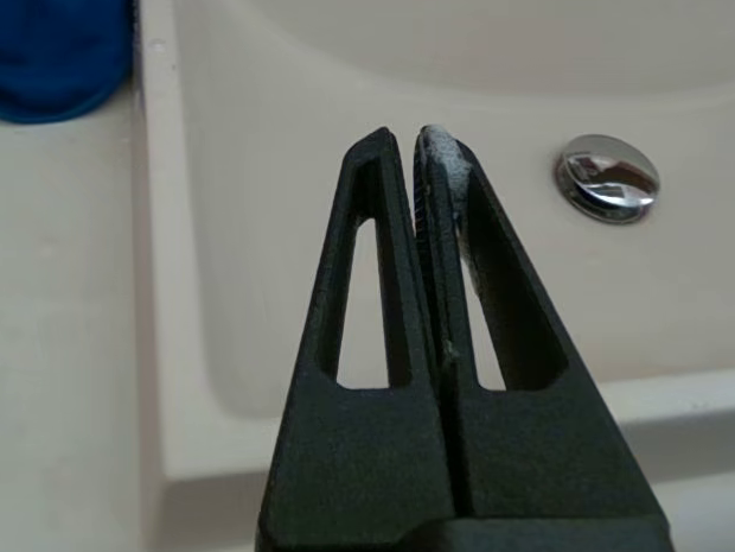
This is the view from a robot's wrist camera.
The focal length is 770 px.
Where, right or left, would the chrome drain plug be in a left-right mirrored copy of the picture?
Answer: left
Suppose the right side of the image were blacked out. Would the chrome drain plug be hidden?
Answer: yes
